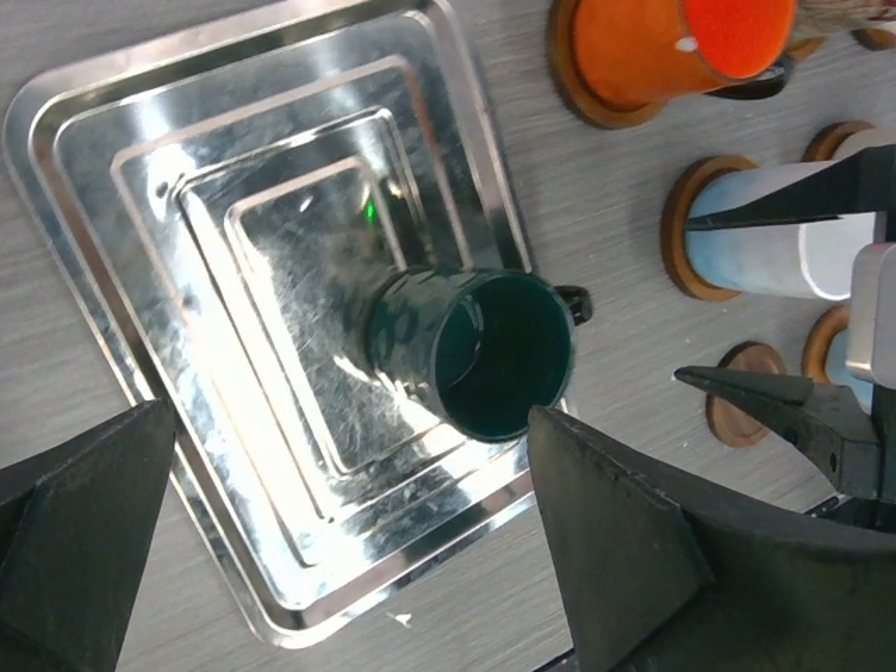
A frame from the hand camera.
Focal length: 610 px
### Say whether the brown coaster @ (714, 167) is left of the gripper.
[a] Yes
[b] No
[b] No

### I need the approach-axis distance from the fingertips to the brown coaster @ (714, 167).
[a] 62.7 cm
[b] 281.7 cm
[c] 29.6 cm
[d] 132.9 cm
[c] 29.6 cm

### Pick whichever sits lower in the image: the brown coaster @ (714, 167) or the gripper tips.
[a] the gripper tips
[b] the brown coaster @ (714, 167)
[a] the gripper tips

